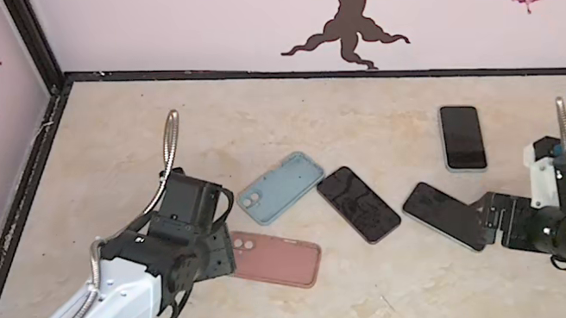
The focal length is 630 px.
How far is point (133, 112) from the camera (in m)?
1.182
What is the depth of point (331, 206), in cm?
103.0
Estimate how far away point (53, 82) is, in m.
1.232
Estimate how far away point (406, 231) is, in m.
1.010
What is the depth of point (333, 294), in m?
0.950
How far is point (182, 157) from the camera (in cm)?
110.8
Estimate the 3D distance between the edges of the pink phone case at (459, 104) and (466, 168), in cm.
13.7
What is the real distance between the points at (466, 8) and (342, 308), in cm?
61.4
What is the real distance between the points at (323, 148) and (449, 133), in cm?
23.4
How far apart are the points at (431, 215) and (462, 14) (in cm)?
40.9
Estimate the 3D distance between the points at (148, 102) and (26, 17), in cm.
25.9
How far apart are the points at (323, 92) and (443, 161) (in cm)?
26.9
